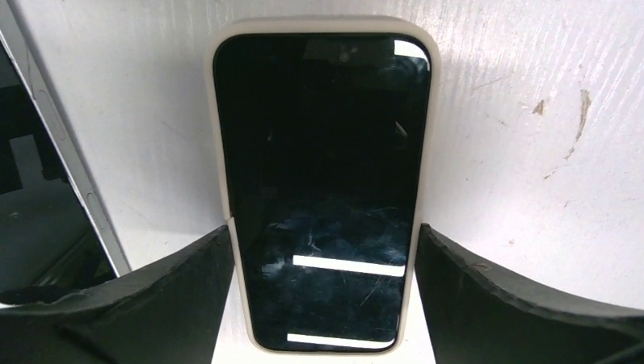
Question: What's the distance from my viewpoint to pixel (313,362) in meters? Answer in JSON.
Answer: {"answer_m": 0.195}

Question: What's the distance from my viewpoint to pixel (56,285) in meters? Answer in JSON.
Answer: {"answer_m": 0.165}

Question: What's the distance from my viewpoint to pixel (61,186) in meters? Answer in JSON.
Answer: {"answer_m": 0.140}

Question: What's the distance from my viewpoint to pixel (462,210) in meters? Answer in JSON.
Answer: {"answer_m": 0.147}

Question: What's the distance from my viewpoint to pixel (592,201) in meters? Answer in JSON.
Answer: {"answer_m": 0.142}

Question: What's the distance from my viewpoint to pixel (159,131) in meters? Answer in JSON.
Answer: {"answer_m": 0.136}

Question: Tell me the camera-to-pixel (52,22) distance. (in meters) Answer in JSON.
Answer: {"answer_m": 0.120}

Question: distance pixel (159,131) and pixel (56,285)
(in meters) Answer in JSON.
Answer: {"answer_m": 0.097}

